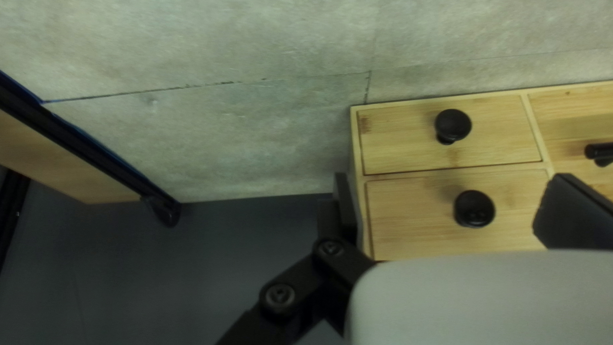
Of point x=573, y=314 and the knob at x=473, y=208, which one is farther from the camera? The knob at x=473, y=208.
Find the depth of point x=188, y=198. In inches, please. 23 inches.
From where the camera stands, is point x=190, y=135 or point x=225, y=75 closer? Point x=225, y=75.
